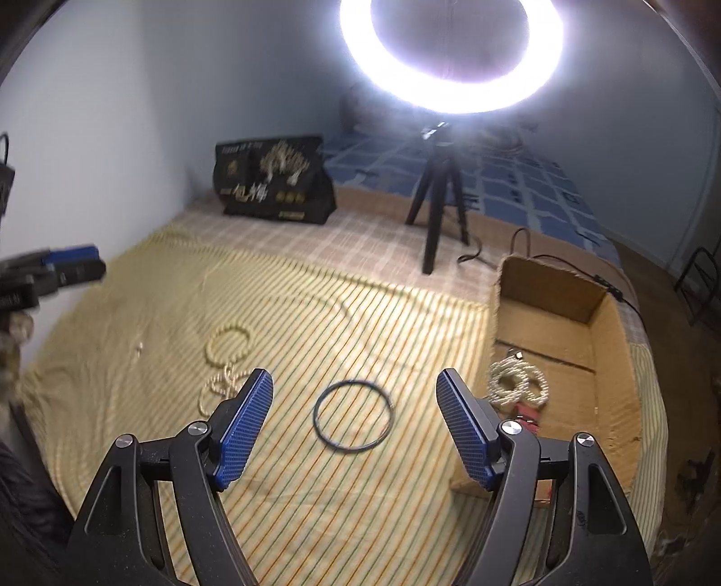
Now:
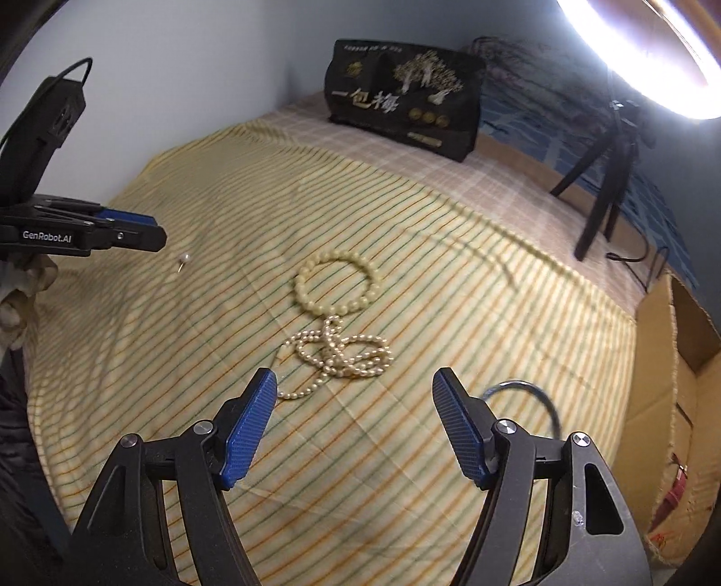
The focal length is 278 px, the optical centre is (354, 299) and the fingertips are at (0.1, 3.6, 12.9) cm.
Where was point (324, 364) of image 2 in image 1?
[225, 393]
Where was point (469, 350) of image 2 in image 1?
[313, 366]
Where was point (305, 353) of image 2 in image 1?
[216, 388]
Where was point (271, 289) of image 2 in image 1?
[193, 355]
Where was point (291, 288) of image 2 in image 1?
[204, 353]
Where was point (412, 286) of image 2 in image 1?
[275, 335]
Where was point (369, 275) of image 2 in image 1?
[248, 335]
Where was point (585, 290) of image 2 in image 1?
[418, 299]
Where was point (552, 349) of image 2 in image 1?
[383, 352]
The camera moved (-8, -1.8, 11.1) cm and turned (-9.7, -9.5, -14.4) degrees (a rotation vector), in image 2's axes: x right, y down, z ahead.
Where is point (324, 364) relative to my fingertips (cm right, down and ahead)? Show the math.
In image 1: (225, 393)
Lens distortion: too large to triangulate
Estimated depth ≈ 15.8 cm
Right of the camera = (x − centre x) × depth ÷ focal length = (324 − 354) × 15.8 ÷ 278 = -1.7 cm
Down from the camera = (y − centre y) × depth ÷ focal length = (364 − 299) × 15.8 ÷ 278 = 3.7 cm
From the fingertips = (right, down, depth) − fingertips = (-1.7, 3.7, 15.8) − (0.1, 3.6, 12.9) = (-1.8, 0.1, 2.9) cm
Would closing now pinch that exact spot? no
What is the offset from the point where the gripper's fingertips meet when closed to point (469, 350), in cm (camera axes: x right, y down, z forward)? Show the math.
In image 1: (313, 366)
Lens distortion: too large to triangulate
Estimated depth ≈ 16.5 cm
Right of the camera ≈ 7.4 cm
Down from the camera ≈ 3.2 cm
From the fingertips = (right, down, depth) − fingertips = (7.4, 3.2, 16.5) − (0.1, 3.6, 12.9) = (7.3, -0.4, 3.6) cm
Would closing now pinch that exact spot? no
